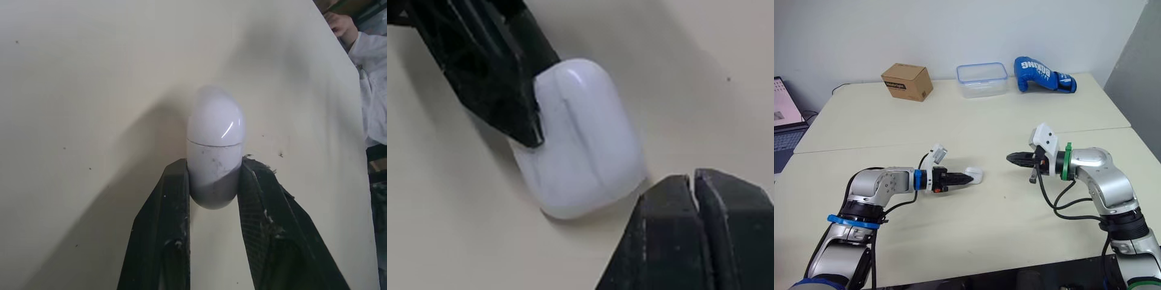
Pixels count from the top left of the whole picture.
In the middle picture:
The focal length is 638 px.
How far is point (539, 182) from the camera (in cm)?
22.4
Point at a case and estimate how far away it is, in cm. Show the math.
Pixel: (584, 141)
Edge pixels: (543, 73), (602, 208)
Apparent size = √((602 − 543)² + (208 − 73)²) = 147 px
Actual size ≈ 5.2 cm
Depth = focal length × actual size / apparent size = 638 × 5.2 / 147 = 22.6 cm
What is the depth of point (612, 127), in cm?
22.2
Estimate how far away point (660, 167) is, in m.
0.245
